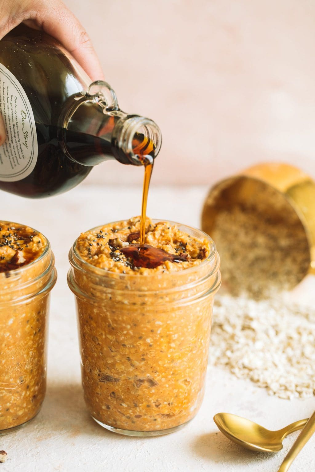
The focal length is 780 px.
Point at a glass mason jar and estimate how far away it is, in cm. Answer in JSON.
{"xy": [143, 342], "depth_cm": 39.2}
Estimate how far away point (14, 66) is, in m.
0.42
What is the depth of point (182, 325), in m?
0.40
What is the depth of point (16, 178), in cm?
44.1
